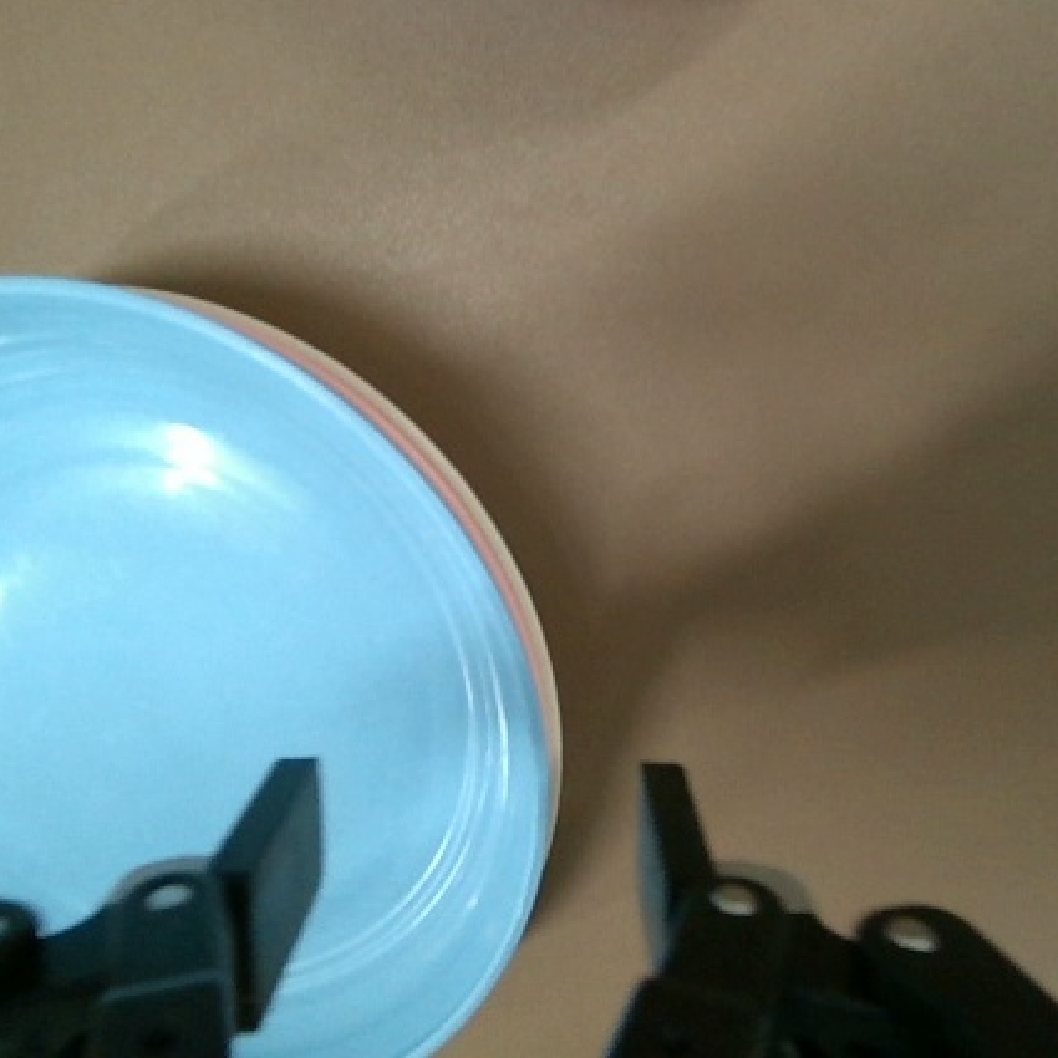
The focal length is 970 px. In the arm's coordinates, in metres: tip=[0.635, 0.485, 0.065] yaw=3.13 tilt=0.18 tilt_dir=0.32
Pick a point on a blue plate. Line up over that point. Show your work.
Blue plate: at (85, 561)
Where the gripper would land: (526, 721)
Gap right in the image ≈ -0.109 m
Gap up in the image ≈ 0.026 m
Image right, in the arm's axes = (cos(yaw), sin(yaw)) = (cos(3.13), sin(3.13)) = (-1.000, 0.012)
Image up, in the arm's axes = (-sin(yaw), cos(yaw)) = (-0.012, -1.000)
Move = gap right · image right + gap up · image up = -0.109 · (-1.000, 0.012) + 0.026 · (-0.012, -1.000) = (0.109, -0.027) m
New position = tip + move = (0.635, 0.485) + (0.109, -0.027) = (0.744, 0.458) m
Distance to move = √(0.109² + (-0.027)²) = 0.112 m
Lined up to begin with (within 0.02 m)? 0.112 ≥ 0.02, so no
